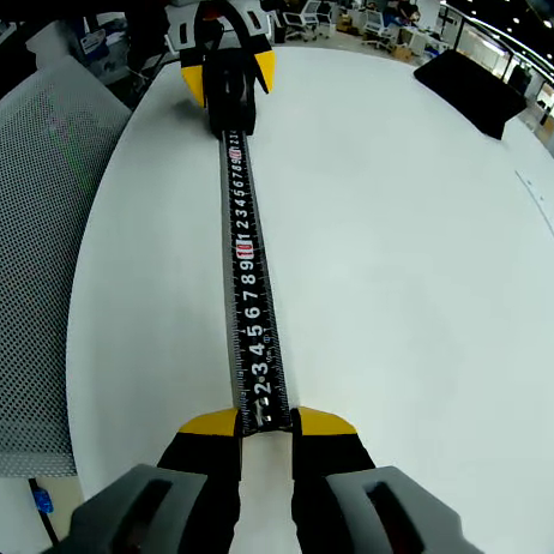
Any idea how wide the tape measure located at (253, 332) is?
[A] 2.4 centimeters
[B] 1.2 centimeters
A

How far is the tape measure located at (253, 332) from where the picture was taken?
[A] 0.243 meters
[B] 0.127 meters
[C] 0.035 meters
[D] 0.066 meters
B

